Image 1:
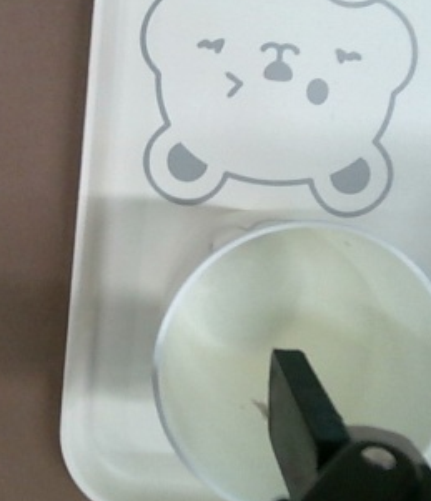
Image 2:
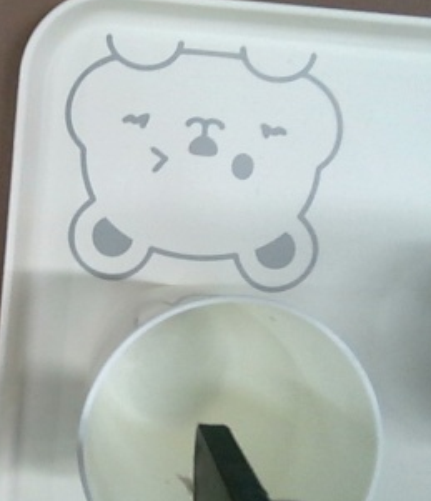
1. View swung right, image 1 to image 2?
Yes
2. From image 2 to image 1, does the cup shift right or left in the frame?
Right
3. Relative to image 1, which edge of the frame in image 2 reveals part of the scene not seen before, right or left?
Right
